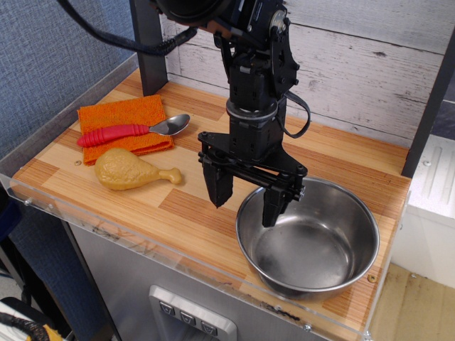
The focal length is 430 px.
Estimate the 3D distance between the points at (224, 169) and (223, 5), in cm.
18.3
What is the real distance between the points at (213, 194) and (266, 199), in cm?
5.7
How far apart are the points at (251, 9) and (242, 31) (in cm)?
1.5
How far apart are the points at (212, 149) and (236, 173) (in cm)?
3.1
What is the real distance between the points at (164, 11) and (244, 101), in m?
0.106
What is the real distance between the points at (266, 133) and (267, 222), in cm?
7.9
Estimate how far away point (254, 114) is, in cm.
32.0
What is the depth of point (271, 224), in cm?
37.2
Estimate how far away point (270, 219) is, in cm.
37.0
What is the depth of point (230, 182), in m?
0.411
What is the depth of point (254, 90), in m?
0.312
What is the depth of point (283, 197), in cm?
35.5
